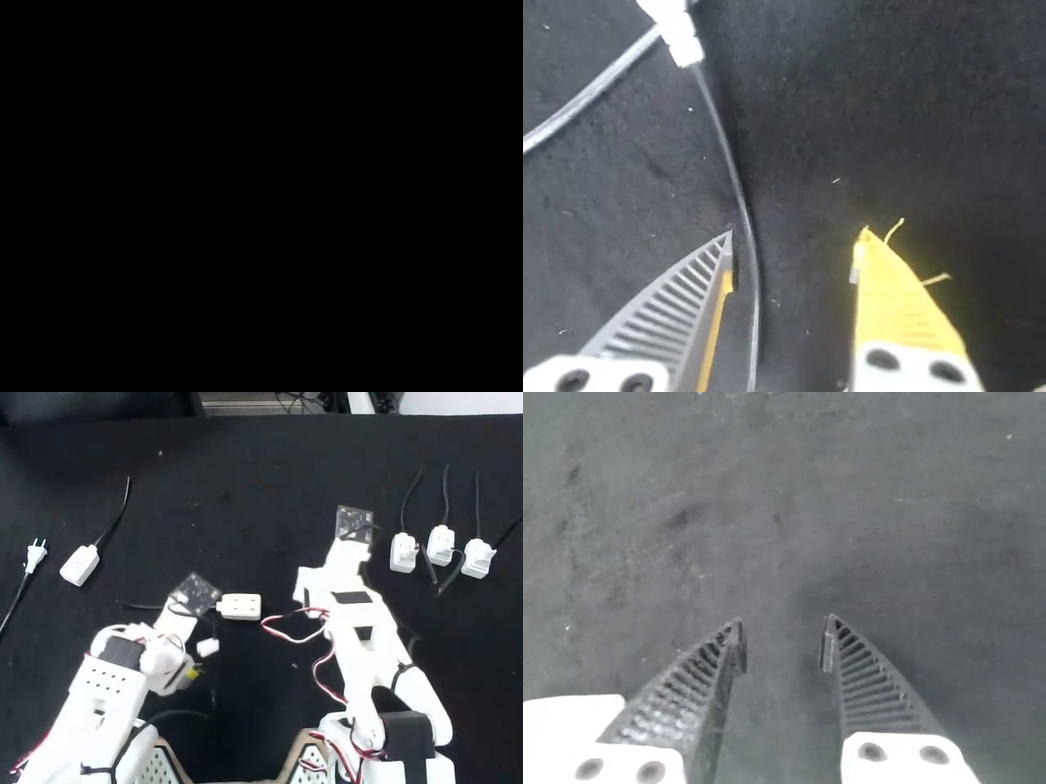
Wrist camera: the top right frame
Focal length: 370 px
Looking at this photo, is the point at column 706, row 135 or the point at column 668, row 331 farther from where the picture was taken?

point at column 706, row 135

Please report the distance between the lens and the point at column 798, row 304. In metres, please. Digits only.

0.158

distance from camera to the point at column 745, row 233 in metres? Digits only.

0.154

Using depth, how far is the point at column 745, row 233 from the point at column 994, row 373 in metres? Digits only.

0.121

Guess how far the point at column 994, row 373 is from the lens. In metres, please. Digits only.

0.157

